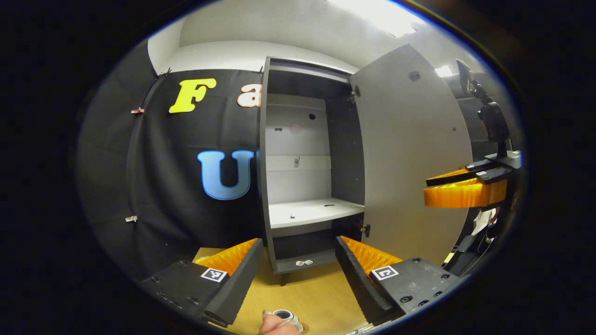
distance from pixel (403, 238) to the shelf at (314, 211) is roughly 32 cm
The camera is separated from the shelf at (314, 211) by 50 cm.
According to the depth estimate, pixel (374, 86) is 39 cm from the camera.
